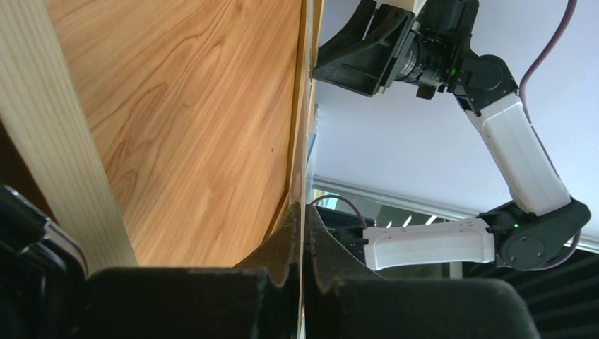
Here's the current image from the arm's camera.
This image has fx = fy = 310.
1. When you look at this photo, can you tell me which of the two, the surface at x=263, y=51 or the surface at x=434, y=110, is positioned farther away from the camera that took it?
The surface at x=434, y=110.
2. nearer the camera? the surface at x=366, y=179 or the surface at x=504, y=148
The surface at x=504, y=148.
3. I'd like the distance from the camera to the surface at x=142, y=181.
123 mm.
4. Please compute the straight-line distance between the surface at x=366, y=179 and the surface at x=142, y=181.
785 mm.
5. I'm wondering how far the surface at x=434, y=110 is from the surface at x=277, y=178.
401 mm.
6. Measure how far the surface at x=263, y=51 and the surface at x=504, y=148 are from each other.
370 mm.
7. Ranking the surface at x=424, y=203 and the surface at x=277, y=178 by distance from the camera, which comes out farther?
The surface at x=424, y=203.
